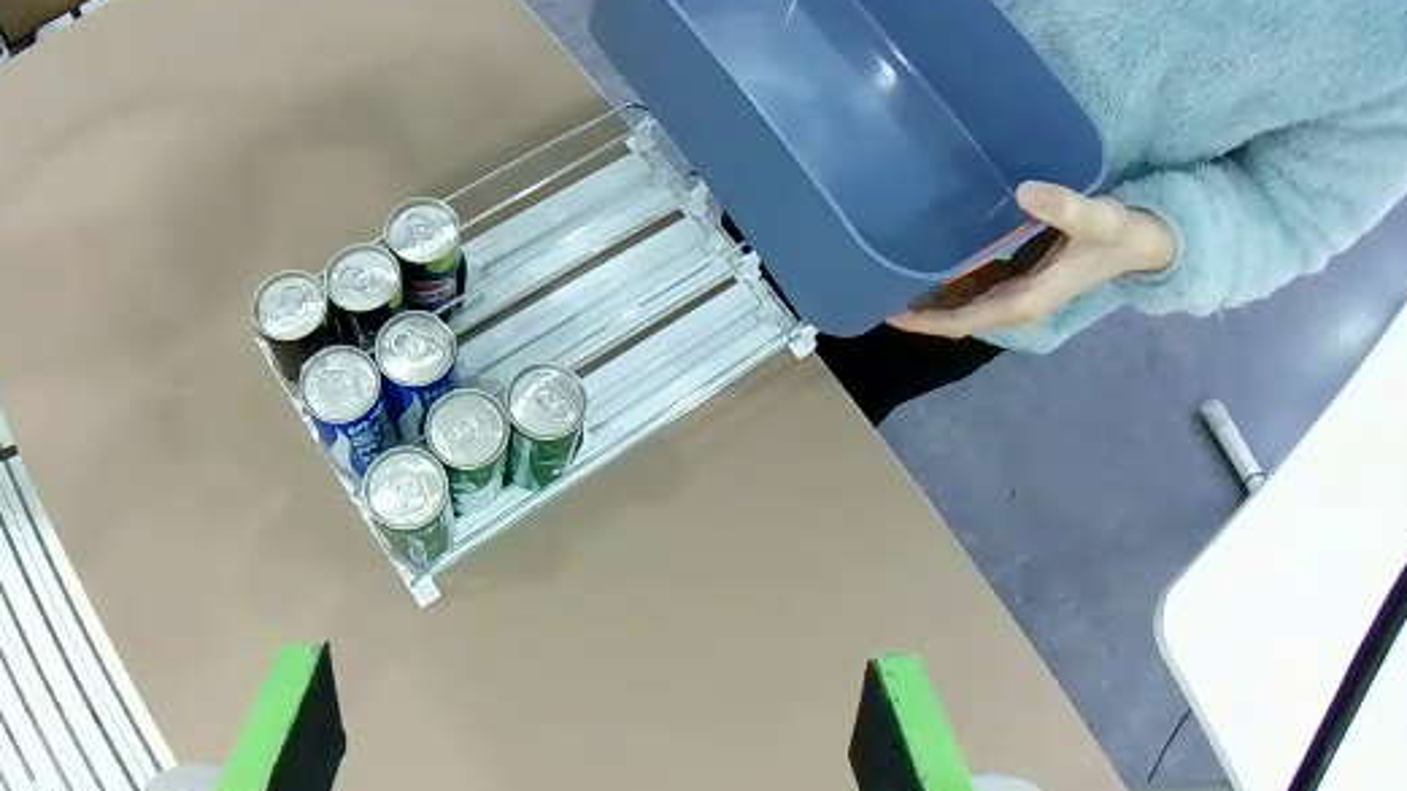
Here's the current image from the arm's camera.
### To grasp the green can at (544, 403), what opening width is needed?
about 4.3 cm

